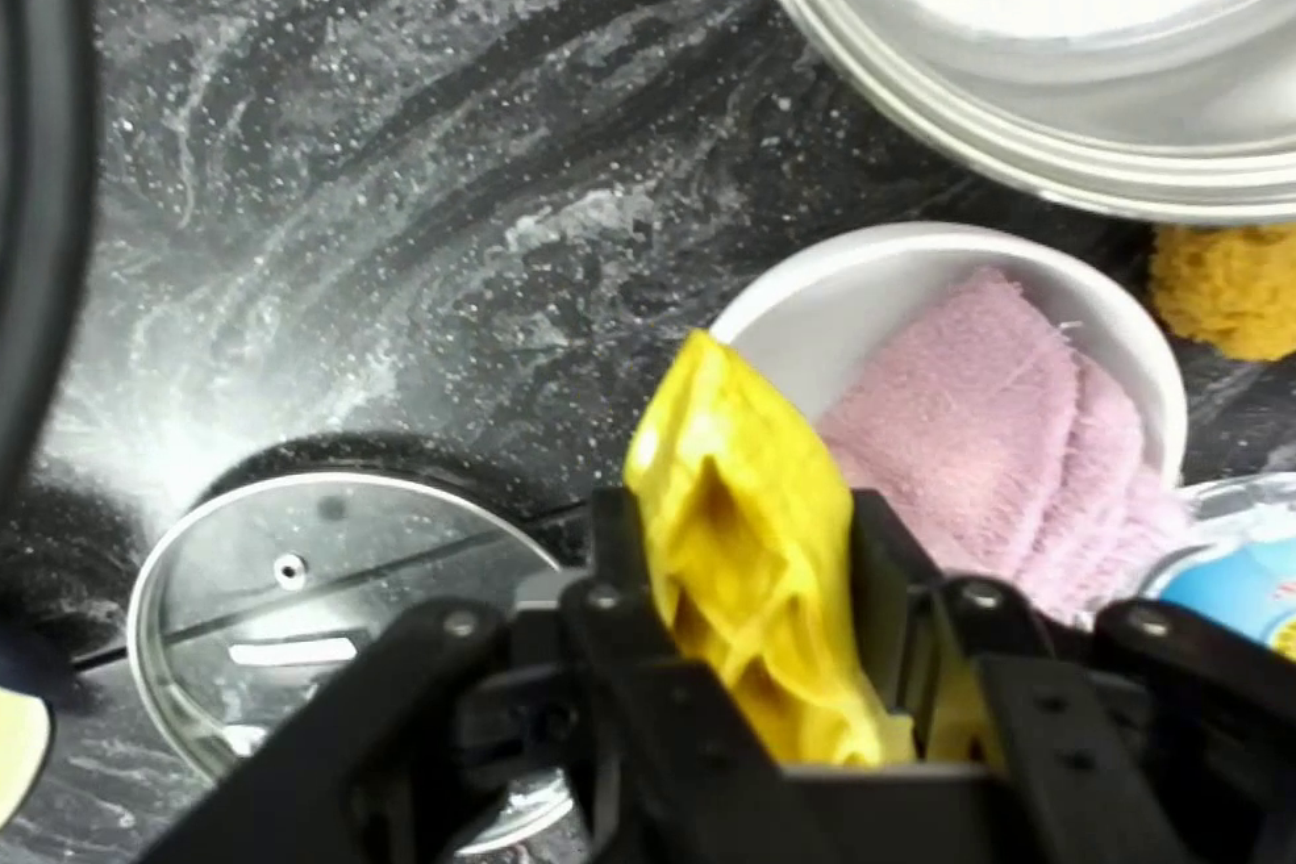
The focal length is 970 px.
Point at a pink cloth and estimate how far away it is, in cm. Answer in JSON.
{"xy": [969, 422], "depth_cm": 24.0}
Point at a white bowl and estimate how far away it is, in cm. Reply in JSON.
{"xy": [817, 300], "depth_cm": 24.0}
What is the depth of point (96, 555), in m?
0.328
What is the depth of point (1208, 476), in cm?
27.6
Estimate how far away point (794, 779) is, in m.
0.095
